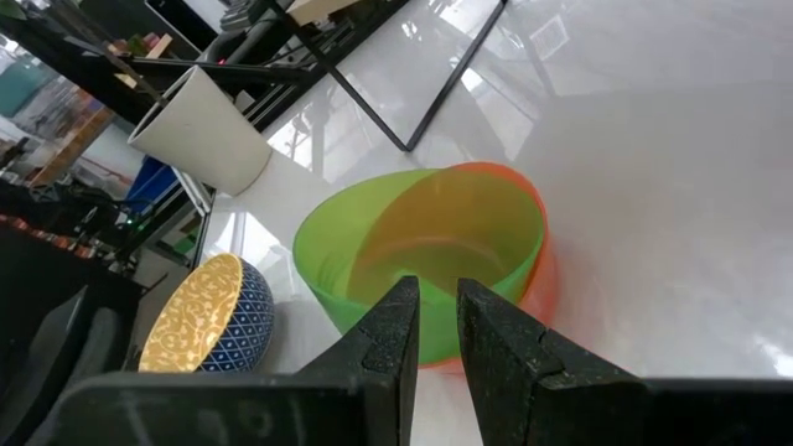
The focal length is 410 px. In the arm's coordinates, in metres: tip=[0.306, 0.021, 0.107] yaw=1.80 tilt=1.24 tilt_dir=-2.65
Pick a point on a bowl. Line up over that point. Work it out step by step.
Bowl: at (205, 314)
Going straight down, the gripper lands at: (586, 419)
Offset right in the picture ≈ -0.289 m
Offset up in the picture ≈ 0.142 m
Picture right, in the arm's axes = (cos(yaw), sin(yaw)) = (cos(1.80), sin(1.80)) = (-0.227, 0.974)
Picture up, in the arm's axes = (-sin(yaw), cos(yaw)) = (-0.974, -0.227)
Move = offset right × picture right + offset up × picture up = -0.289 × (-0.227, 0.974) + 0.142 × (-0.974, -0.227) = (-0.073, -0.314) m
Goal = tip + move = (0.306, 0.021) + (-0.073, -0.314) = (0.233, -0.293) m
Length of the move = √((-0.073)² + (-0.314)²) = 0.322 m
Lined up to begin with (within 0.02 m)? 0.322 ≥ 0.02, so no
